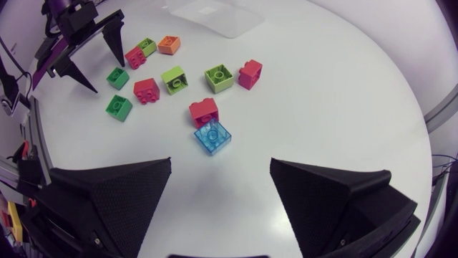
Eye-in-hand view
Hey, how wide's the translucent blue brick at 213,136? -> Maybe 3.1 cm.
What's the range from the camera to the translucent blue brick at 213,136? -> It's roughly 18.7 cm from the lens.
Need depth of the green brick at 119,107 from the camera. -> 21.1 cm or so.
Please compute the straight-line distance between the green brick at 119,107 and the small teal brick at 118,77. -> Somewhere around 7.1 cm.
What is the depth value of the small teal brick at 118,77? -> Its depth is about 24.1 cm.
